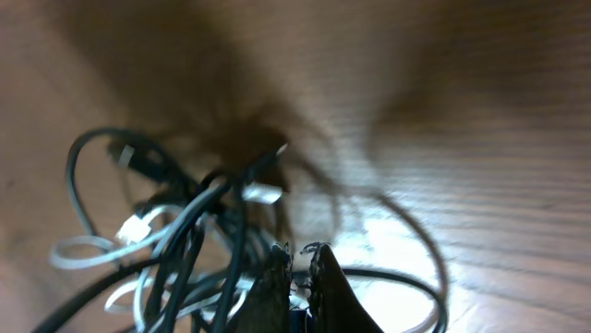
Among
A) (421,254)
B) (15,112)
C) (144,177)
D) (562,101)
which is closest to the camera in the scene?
(562,101)

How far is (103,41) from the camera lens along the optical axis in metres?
0.19

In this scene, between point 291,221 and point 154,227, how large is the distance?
0.341 feet

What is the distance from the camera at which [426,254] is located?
5.51 inches

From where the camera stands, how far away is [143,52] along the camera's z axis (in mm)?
178

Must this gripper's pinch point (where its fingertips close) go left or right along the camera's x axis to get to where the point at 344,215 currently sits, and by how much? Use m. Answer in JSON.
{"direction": "right", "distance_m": 0.026}

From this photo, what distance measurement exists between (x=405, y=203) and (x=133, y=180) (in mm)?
175

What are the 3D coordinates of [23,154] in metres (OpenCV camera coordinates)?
(-0.226, -0.009, 0.249)

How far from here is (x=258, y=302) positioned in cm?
6.7

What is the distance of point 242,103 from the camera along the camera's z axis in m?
0.16

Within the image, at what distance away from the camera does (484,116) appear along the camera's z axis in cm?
11.9

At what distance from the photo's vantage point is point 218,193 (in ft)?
0.55

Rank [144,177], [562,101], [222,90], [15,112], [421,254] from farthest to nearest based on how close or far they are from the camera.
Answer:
[15,112], [144,177], [222,90], [421,254], [562,101]

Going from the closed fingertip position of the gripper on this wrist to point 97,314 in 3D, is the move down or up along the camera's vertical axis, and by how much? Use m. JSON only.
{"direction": "down", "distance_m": 0.094}

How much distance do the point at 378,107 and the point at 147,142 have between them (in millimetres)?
144

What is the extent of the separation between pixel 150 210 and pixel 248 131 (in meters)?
0.10

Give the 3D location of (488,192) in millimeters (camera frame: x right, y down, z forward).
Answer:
(82, 12, 125)

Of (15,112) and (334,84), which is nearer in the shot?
(334,84)

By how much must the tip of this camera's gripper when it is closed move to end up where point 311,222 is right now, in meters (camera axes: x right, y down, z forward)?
(0.010, -0.005, 0.064)

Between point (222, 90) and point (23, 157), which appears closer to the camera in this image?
point (222, 90)

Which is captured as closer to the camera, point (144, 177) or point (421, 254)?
point (421, 254)

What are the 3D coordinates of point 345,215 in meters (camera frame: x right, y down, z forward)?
(0.027, 0.025, 0.151)

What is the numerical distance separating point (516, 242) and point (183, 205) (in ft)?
0.57

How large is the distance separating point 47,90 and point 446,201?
0.897 feet

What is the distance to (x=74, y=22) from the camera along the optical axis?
19.4cm

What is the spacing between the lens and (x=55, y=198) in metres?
0.24

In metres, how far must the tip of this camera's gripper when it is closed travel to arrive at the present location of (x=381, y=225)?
0.07
